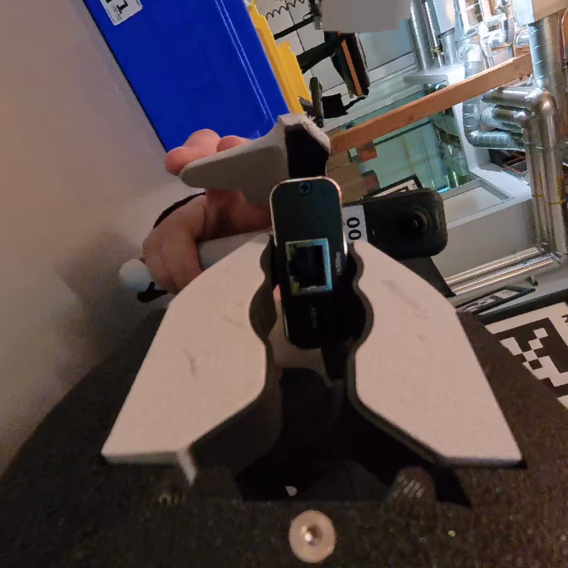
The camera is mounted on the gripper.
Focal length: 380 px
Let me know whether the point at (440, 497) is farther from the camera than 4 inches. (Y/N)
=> N
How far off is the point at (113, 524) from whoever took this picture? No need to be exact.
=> approx. 6 centimetres
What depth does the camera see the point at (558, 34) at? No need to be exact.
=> approx. 292 centimetres
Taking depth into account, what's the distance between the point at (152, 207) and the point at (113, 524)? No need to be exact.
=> approx. 29 centimetres
